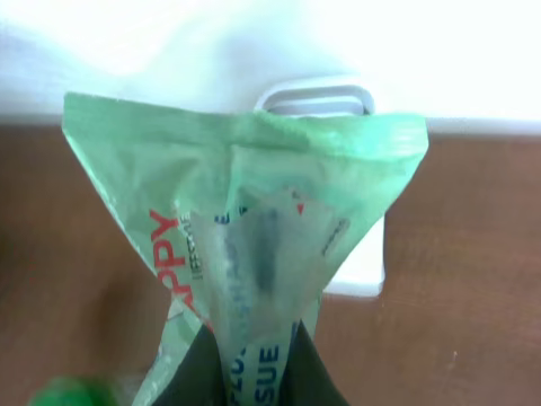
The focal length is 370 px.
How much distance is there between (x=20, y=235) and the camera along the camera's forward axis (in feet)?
1.368

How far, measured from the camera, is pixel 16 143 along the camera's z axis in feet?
1.612

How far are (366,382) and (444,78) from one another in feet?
0.693

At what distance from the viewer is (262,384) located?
6.0 centimetres

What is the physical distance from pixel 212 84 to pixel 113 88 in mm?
121

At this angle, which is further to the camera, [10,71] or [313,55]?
[10,71]

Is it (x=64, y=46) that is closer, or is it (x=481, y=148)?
(x=481, y=148)

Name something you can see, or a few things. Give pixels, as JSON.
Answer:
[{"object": "green tissue packet", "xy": [242, 214]}]

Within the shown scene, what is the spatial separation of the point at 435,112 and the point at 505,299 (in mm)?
141

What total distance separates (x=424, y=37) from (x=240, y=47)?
12.5 cm

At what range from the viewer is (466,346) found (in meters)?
0.237

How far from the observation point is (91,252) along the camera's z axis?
14.56 inches

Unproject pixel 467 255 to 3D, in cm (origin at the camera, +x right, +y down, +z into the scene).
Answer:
(13.4, 3.6, 25.7)

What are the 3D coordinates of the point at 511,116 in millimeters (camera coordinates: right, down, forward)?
(173, -62, 272)

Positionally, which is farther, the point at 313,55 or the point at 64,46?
the point at 64,46

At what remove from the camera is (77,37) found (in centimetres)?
30.1

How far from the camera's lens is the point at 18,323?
367mm

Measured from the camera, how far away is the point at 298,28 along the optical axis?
24.2cm
